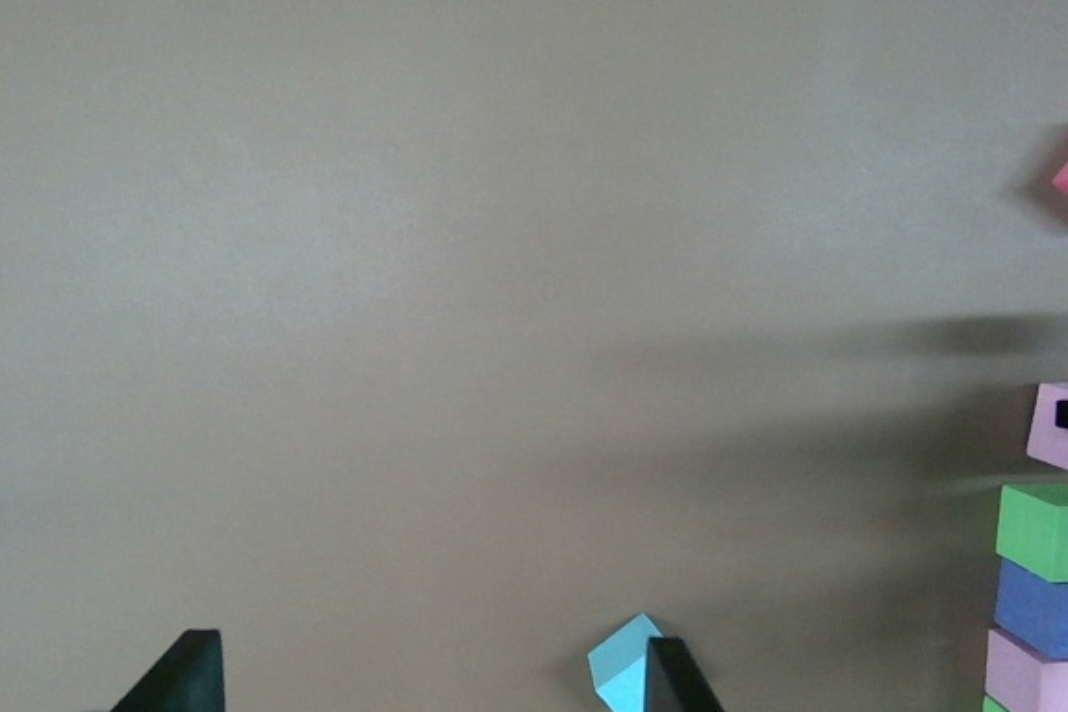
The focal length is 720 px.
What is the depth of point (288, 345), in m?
0.587
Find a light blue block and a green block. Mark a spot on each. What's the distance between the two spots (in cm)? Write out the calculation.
Light blue block: at (620, 657), depth ~ 58.2 cm
Green block: at (1033, 512), depth ~ 55.4 cm
Offset across the image ~ 34.0 cm
Depth offset = 58.2 - 55.4 = 2.8 cm
Distance = sqrt(offset across the image**2 + depth offset**2) = sqrt(34.0**2 + 2.8**2) = 34.1 cm
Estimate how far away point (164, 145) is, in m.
0.564
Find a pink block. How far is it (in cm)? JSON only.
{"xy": [1024, 681], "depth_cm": 57.2}
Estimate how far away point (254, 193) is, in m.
0.568
